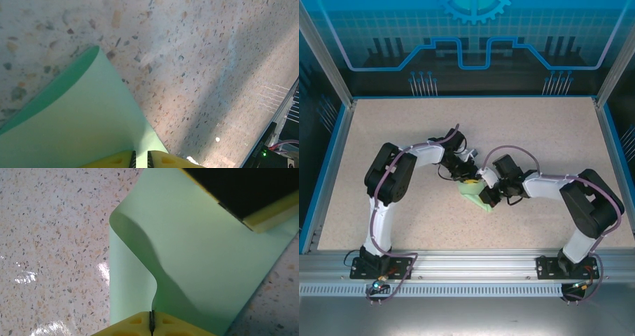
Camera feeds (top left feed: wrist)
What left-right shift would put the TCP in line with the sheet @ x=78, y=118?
Left: 2.0 cm
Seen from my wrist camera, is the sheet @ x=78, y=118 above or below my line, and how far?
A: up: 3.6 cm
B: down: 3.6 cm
A
